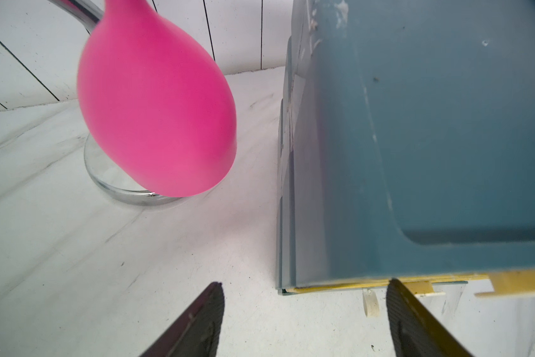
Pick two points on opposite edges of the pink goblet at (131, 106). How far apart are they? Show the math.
True span ≈ 6.3 cm
Endpoints: (96, 141), (197, 42)
Apparent span = √((197 − 96)² + (141 − 42)²) = 141 px
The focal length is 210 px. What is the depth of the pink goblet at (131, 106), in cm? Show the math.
Depth = focal length × true span / apparent span = 210 × 6.3 / 141 = 9.4 cm
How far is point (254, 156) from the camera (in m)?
0.300
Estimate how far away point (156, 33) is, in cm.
7.8
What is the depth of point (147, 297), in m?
0.210
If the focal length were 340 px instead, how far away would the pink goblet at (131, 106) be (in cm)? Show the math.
Depth = focal length × true span / apparent span = 340 × 6.3 / 141 = 15.2 cm
